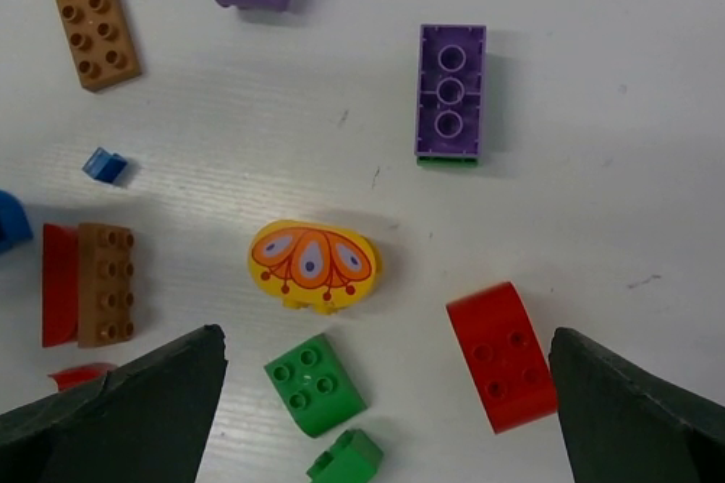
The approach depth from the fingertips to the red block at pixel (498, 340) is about 5.2 centimetres.
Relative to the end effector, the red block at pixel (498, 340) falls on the right.
